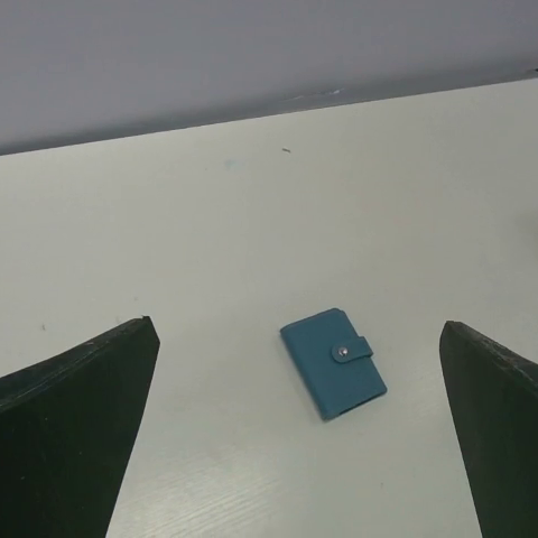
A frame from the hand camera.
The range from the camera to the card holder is 50.9 cm.
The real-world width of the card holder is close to 7.8 cm.
